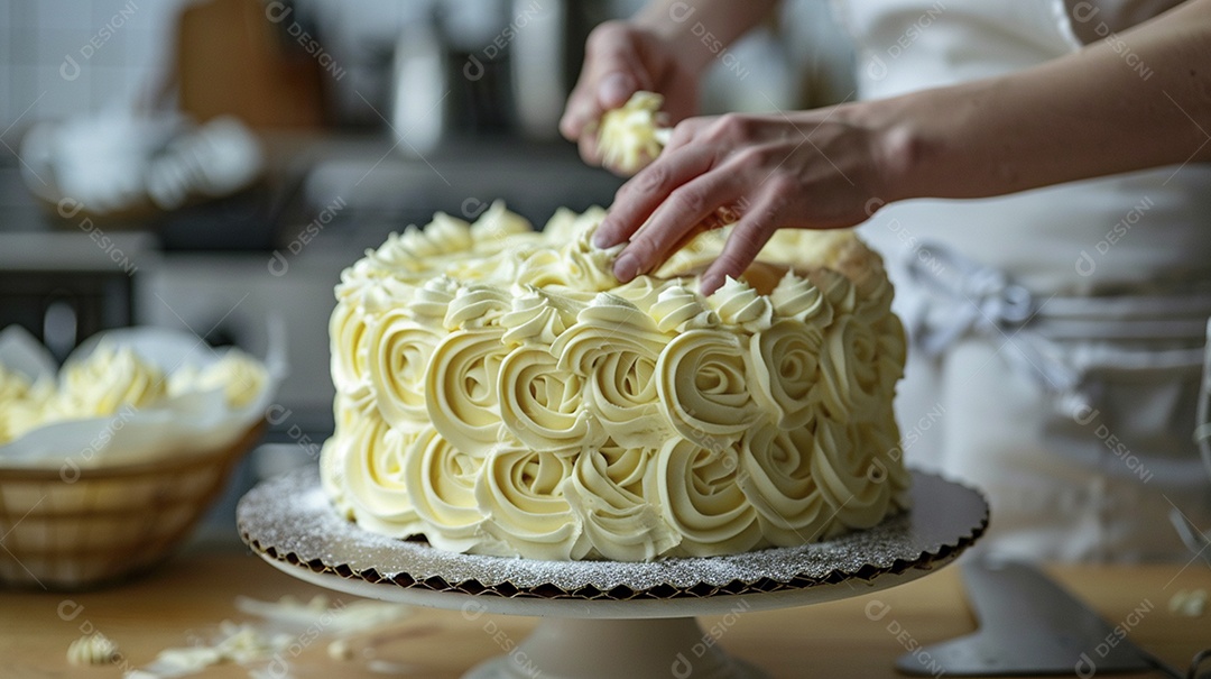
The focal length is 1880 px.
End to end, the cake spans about 0.22 m.
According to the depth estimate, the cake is 0.75 m from the camera.
